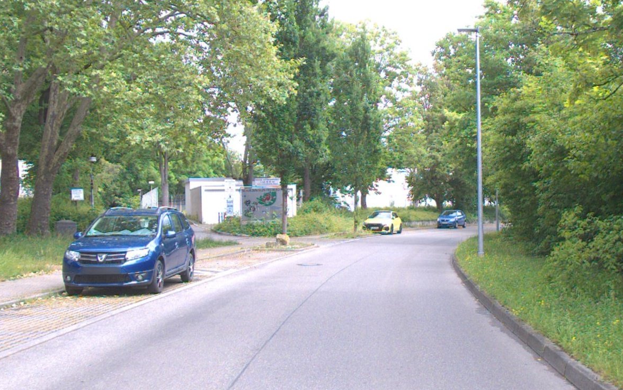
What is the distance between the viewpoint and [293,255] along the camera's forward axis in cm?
2965

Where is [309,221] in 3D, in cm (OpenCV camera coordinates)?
(-12, 153, 5163)

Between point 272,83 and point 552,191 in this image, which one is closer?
point 552,191

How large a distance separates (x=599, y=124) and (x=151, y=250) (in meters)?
8.07

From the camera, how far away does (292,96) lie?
111 ft

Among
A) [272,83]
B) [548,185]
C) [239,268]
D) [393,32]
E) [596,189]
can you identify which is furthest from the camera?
[393,32]

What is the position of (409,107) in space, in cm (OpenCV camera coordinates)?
(782, -657, 6774)

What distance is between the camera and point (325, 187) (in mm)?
70651

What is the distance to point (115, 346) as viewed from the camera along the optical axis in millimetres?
9943

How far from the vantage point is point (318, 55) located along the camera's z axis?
3465 centimetres

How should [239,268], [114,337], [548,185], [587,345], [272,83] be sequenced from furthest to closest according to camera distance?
1. [272,83]
2. [239,268]
3. [548,185]
4. [114,337]
5. [587,345]

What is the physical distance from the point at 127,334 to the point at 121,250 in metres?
4.35

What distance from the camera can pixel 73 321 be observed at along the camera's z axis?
1203 centimetres

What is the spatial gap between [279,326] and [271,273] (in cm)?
973

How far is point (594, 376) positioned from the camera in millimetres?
7483

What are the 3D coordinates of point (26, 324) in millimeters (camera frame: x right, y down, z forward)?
(-3889, 1686, 11879)

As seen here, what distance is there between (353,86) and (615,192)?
32981 millimetres

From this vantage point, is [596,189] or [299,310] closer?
[299,310]

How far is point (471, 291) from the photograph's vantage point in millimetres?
16936

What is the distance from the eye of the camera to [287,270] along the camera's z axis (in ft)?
73.9

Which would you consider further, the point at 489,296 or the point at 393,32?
the point at 393,32

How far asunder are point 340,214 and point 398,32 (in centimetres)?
1938

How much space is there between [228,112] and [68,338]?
67.0 feet
